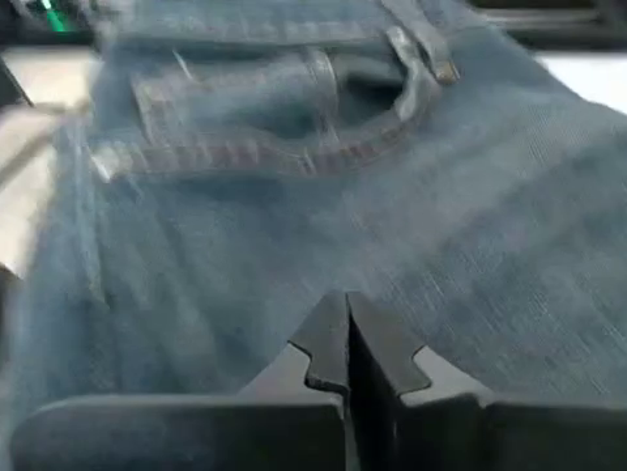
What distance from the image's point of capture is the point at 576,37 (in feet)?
0.865

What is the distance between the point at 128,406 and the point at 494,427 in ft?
0.101

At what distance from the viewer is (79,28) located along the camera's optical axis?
1.109 ft

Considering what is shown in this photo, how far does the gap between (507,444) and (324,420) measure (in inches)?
0.60

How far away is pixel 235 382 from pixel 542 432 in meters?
0.109

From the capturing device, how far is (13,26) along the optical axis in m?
0.342

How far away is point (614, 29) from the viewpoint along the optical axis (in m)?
0.256

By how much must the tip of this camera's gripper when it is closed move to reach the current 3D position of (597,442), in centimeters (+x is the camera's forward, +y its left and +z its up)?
(-7.4, -1.6, 0.2)

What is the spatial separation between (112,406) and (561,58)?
1.025 ft

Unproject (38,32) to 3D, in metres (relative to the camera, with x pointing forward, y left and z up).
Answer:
(0.342, 0.229, 0.169)

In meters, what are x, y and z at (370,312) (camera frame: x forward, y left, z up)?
(0.091, -0.012, -0.016)

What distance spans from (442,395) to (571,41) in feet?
0.944

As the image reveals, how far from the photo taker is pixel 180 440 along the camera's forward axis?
0.034m

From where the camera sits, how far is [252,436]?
0.112 feet

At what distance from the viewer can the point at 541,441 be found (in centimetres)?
3.5

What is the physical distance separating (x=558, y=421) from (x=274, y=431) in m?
0.023

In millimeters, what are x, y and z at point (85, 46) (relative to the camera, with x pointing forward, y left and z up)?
(342, 189, 157)

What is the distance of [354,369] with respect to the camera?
8.3 cm

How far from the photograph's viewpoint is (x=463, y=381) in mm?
63
